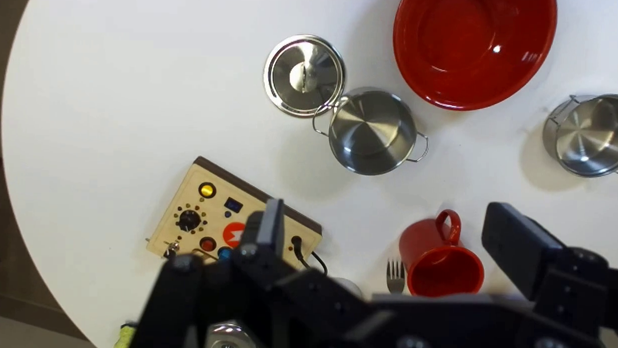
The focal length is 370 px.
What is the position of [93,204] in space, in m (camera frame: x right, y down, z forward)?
(-0.301, 0.043, 0.516)

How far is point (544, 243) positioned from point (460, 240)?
40.3cm

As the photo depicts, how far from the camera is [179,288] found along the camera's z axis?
0.322 feet

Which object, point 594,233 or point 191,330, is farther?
point 594,233

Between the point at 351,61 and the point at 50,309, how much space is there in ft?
5.28

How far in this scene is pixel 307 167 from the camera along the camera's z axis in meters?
0.48

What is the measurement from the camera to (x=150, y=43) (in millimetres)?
439

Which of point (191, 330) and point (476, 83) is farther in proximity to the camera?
point (476, 83)

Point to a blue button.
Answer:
(225,253)

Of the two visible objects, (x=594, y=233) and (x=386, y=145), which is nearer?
(x=386, y=145)

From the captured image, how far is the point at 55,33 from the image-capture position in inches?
17.38

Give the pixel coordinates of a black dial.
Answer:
(189, 220)

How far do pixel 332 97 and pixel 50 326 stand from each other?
156.0cm

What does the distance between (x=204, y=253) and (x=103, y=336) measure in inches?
10.55

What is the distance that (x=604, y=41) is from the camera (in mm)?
410

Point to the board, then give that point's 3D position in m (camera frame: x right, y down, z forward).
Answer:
(218, 212), at (-0.118, 0.051, 0.480)

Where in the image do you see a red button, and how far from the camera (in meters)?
(208,243), 0.492 meters

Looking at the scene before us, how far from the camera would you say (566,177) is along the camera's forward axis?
18.43 inches

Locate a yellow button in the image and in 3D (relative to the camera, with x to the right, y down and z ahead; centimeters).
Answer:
[207,190], at (-12.9, 2.1, 46.7)

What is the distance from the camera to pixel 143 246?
535 mm

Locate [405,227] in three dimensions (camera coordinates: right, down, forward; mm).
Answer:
(134, 74, 505)

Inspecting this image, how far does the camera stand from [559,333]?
0.07m
